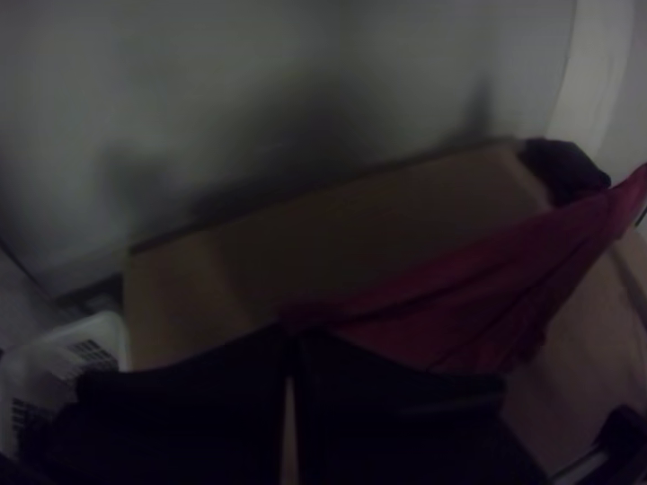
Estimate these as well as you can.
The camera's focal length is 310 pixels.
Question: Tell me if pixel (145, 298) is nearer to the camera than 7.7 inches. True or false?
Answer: False

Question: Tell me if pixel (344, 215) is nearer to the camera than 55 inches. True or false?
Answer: True

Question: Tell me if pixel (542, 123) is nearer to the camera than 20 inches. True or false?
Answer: False

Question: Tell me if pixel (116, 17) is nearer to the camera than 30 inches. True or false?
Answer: True

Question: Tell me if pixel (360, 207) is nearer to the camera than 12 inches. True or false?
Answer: False

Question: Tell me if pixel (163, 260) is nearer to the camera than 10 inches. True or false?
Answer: False

